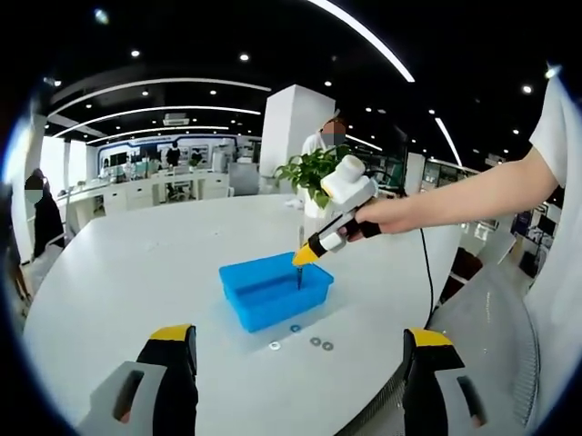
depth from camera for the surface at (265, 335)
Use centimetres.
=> Somewhere near 25.4 centimetres.
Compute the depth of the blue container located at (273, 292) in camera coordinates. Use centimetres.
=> I'd estimate 35.0 centimetres.
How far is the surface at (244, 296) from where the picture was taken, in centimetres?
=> About 32.4 centimetres from the camera.
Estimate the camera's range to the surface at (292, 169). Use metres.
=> Roughly 0.803 metres from the viewpoint.
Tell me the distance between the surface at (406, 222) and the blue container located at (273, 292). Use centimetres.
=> 26.6 centimetres
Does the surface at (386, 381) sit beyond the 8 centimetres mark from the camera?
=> yes
